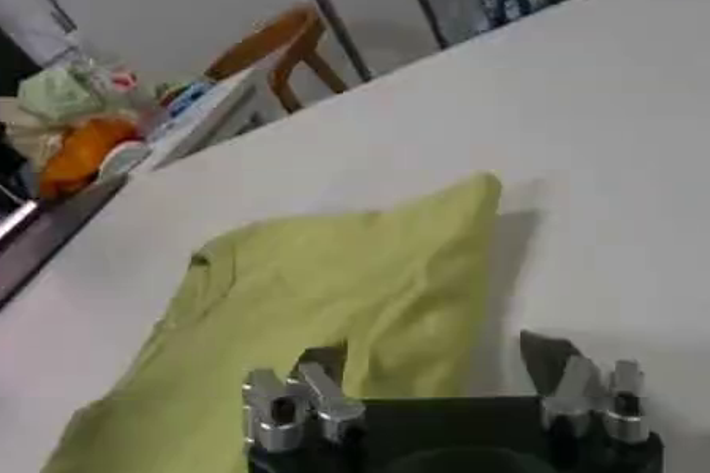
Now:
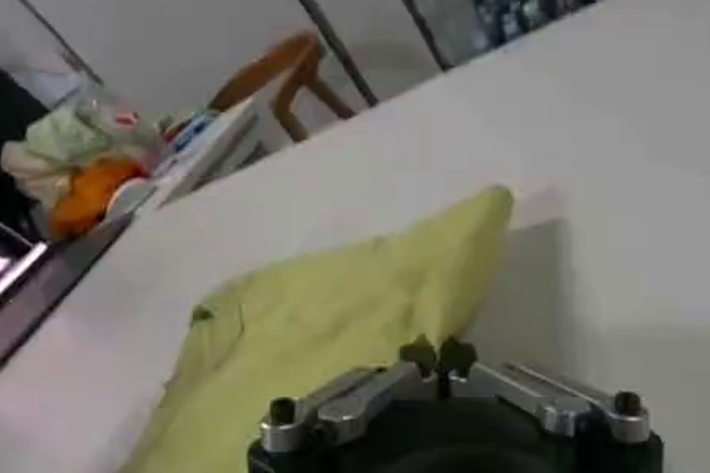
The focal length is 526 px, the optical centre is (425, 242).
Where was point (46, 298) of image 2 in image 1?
[36, 254]
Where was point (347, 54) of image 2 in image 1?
[344, 30]
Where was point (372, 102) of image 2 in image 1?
[366, 77]
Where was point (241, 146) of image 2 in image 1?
[237, 115]
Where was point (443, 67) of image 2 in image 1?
[442, 46]
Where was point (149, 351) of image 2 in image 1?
[143, 306]
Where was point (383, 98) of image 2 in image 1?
[378, 75]
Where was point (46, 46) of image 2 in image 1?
[38, 4]
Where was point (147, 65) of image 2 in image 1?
[143, 30]
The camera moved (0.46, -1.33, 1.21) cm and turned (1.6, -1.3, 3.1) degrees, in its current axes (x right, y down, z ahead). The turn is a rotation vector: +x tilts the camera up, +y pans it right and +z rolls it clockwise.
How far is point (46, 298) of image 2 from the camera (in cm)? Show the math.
Same point in image 1: (36, 254)
Lens distortion: small
Corrected for the turn = (36, 254) rotated by (-1.6, 1.3, -3.1) degrees = (55, 289)
Parallax in x = 55 - 46 = 9 px, too small to triangulate
Estimated depth ≈ 78.6 cm
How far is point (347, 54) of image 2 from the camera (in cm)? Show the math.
Same point in image 1: (344, 30)
Lens distortion: small
Corrected for the turn = (344, 30) rotated by (-1.6, 1.3, -3.1) degrees = (346, 52)
Parallax in y = 52 - 54 = -2 px, too small to triangulate
Estimated depth ≈ 202.9 cm
